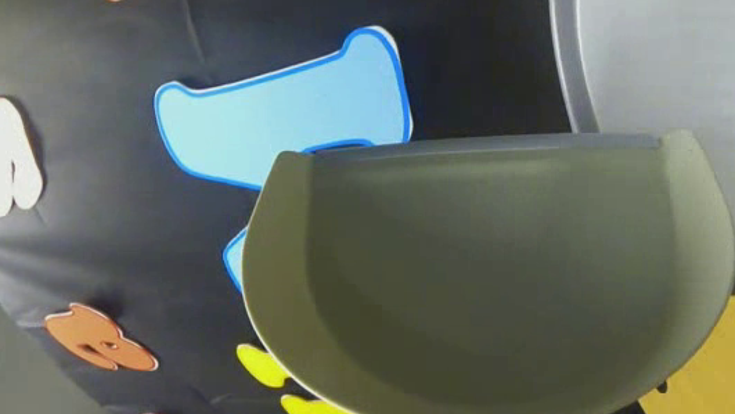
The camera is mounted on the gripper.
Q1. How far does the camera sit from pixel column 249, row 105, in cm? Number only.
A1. 52.4

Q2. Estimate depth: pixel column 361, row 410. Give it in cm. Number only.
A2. 12.0

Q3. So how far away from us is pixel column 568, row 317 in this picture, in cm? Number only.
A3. 13.4

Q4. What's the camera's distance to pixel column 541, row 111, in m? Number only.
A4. 0.493

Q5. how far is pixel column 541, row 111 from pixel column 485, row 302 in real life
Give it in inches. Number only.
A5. 16.5

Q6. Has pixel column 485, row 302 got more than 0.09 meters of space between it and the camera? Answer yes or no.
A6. Yes

